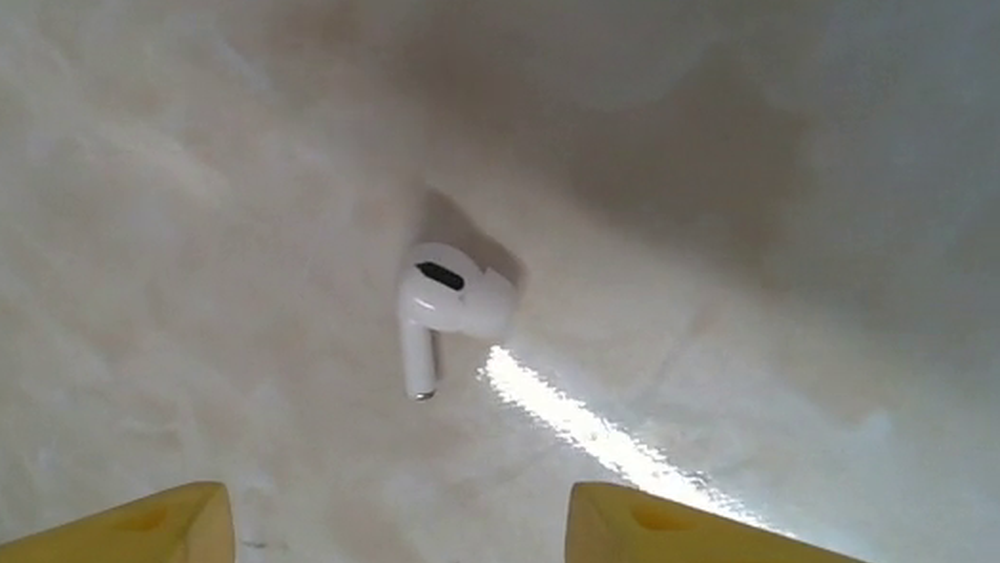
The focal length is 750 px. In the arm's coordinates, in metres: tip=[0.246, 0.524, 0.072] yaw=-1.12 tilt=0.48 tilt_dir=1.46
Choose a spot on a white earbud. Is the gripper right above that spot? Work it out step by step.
White earbud: pixel (451, 304)
Spot straight below the gripper: (517, 363)
Error right in the image ≈ -0.010 m
Error up in the image ≈ 0.014 m
Image right, in the arm's axes = (cos(yaw), sin(yaw)) = (cos(-1.12), sin(-1.12)) = (0.436, -0.900)
Image up, in the arm's axes = (-sin(yaw), cos(yaw)) = (0.900, 0.436)
Move = error right * image right + error up * image up = -0.010 * (0.436, -0.900) + 0.014 * (0.900, 0.436) = (0.008, 0.015) m
Goal = tip + move = (0.246, 0.524) + (0.008, 0.015) = (0.254, 0.539) m
Distance to move = sqrt(0.008^2 + 0.015^2) = 0.017 m
Lined up (within 0.02 m)? 0.017 < 0.02, so yes
